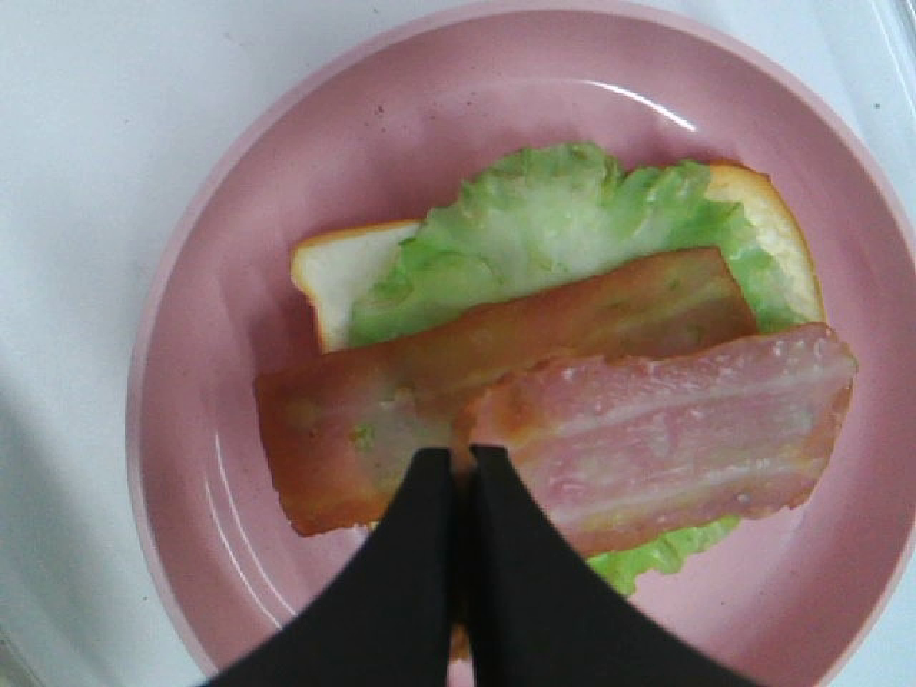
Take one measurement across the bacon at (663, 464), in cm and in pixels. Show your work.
True size ≈ 3.9 cm
Edges: (649, 359), (672, 527)
Size in the image = √((672 − 649)² + (527 − 359)²) = 170 px
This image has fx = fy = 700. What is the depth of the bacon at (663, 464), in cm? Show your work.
Depth = focal length × true size / size in the image = 700 × 3.9 / 170 = 16.1 cm
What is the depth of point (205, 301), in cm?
17.5
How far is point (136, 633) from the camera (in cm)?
19.6
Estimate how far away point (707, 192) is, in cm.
17.8
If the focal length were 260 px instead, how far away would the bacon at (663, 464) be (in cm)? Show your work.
Depth = focal length × true size / size in the image = 260 × 3.9 / 170 = 6.0 cm
